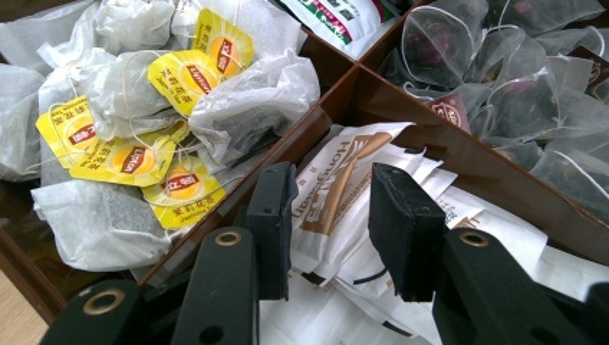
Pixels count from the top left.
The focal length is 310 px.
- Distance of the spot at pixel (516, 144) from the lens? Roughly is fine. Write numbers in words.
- One hundred thirty-four millimetres
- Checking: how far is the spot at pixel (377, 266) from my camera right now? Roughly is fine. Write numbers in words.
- One hundred six millimetres
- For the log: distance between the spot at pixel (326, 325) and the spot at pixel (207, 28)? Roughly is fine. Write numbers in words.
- One hundred thirty millimetres
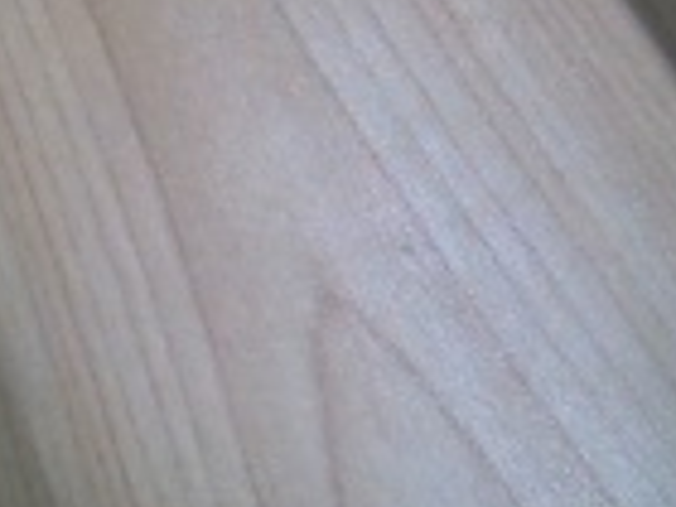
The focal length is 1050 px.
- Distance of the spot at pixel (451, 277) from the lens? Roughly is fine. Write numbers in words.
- One hundred twenty-four millimetres
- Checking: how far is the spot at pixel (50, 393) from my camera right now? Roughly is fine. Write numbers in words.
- One hundred sixteen millimetres
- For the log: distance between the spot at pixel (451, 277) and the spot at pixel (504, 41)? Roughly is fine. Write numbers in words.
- Thirty-four millimetres
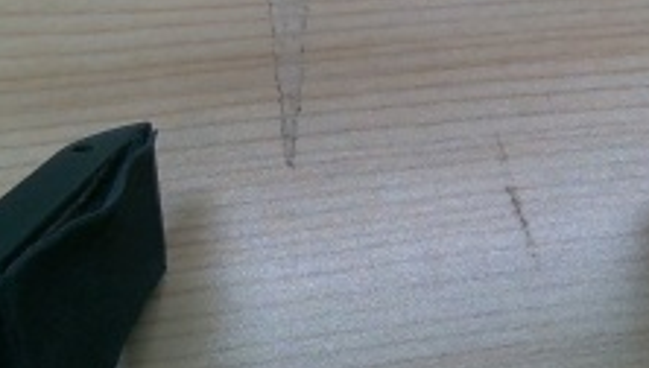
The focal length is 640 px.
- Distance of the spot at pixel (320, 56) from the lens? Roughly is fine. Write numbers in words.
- One hundred seventeen millimetres
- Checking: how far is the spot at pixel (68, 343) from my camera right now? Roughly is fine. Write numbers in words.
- Seventy-two millimetres
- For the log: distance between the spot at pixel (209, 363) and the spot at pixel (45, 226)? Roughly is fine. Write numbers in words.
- Thirty-nine millimetres
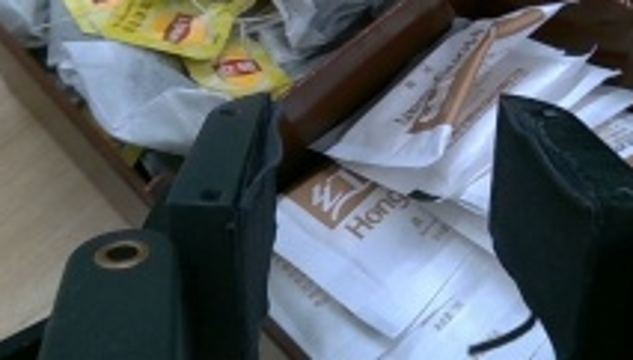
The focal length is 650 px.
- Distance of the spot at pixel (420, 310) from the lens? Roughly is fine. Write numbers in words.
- One hundred fifty-six millimetres
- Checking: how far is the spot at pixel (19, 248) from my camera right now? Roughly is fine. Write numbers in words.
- One hundred eighty-seven millimetres
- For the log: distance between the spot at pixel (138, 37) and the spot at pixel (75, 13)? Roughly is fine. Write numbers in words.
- Twenty-five millimetres
